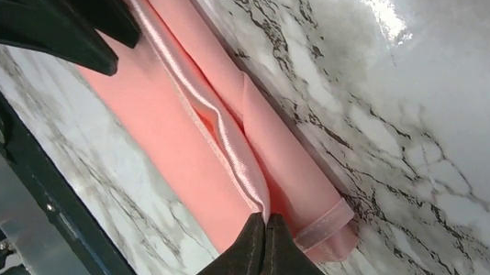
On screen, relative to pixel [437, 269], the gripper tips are higher.
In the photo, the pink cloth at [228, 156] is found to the left of the gripper.
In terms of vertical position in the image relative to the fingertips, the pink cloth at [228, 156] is further up.
